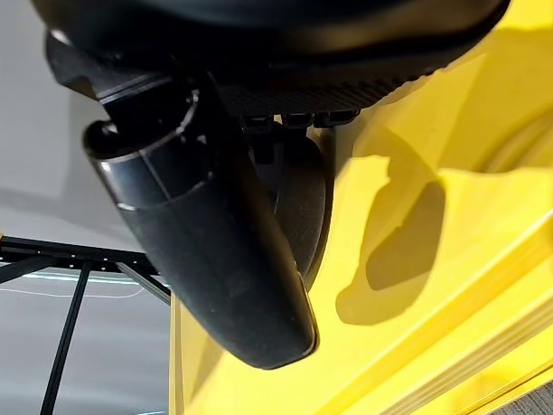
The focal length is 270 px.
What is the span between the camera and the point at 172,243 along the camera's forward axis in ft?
0.206

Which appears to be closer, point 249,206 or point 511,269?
point 249,206

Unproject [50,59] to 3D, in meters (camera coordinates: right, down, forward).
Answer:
(-0.043, -0.028, 0.052)

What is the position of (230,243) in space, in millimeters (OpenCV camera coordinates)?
(-11, 9, 65)

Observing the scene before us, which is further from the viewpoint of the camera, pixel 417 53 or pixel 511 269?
pixel 511 269

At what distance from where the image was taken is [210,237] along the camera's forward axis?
6.3 cm

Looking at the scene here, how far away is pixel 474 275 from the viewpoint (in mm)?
109

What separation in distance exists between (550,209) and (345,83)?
0.090m

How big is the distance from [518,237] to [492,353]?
4.6cm

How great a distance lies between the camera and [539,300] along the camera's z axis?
0.294 feet

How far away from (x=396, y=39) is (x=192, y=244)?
0.058m

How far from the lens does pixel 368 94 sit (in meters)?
0.067

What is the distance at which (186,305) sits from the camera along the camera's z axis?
0.075 metres

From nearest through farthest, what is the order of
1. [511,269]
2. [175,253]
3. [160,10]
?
[160,10], [175,253], [511,269]

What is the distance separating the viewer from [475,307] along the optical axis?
0.106 meters

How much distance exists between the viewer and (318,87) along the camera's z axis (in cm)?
6.2

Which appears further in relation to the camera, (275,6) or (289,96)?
(289,96)

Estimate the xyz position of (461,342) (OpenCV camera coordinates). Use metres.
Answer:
(0.073, 0.053, 0.107)

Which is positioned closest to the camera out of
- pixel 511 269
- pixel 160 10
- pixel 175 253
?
pixel 160 10

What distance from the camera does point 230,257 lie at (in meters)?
0.067

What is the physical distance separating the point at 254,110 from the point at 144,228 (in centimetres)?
4.0

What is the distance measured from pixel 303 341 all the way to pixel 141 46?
0.288 feet

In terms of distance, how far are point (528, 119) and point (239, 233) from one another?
4.69 inches
